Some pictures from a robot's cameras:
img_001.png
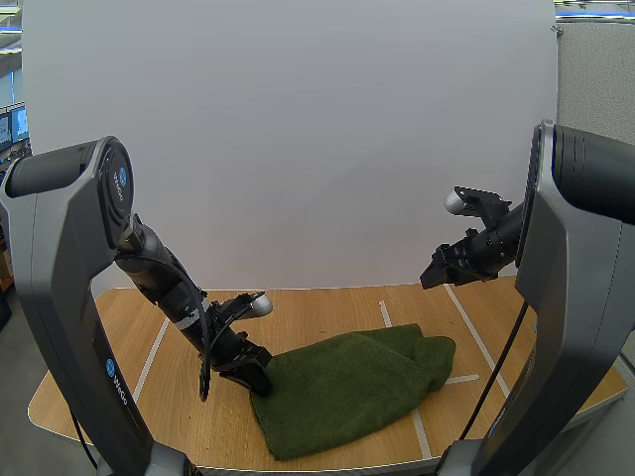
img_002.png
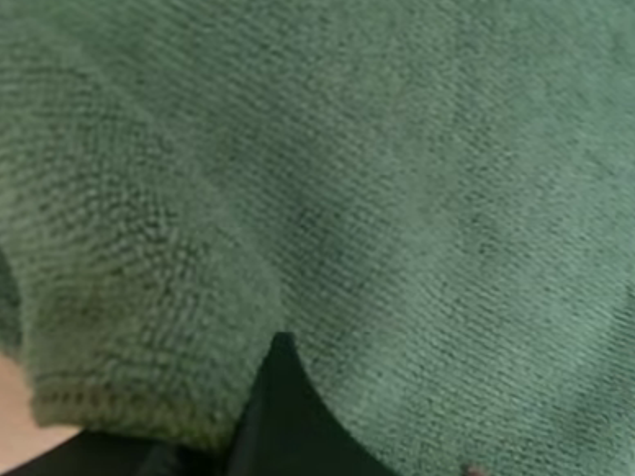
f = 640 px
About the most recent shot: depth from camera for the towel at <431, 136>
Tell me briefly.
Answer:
The camera depth at the towel at <431, 136> is 5.9 inches.
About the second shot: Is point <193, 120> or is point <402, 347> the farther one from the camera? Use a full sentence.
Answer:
Between point <193, 120> and point <402, 347>, the greater distance from the camera belongs to point <402, 347>.
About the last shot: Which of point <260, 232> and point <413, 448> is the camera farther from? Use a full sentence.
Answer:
Looking at point <260, 232> and point <413, 448>, the one further back is point <413, 448>.
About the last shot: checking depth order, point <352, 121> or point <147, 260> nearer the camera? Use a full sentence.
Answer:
Between point <352, 121> and point <147, 260>, the lens is nearest to point <147, 260>.
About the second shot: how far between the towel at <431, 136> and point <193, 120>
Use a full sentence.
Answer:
Measured point to point, the towel at <431, 136> and point <193, 120> are 2.3 inches apart.
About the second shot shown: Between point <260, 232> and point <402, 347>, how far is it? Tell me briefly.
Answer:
Between point <402, 347> and point <260, 232>, the distance is 1.7 inches.
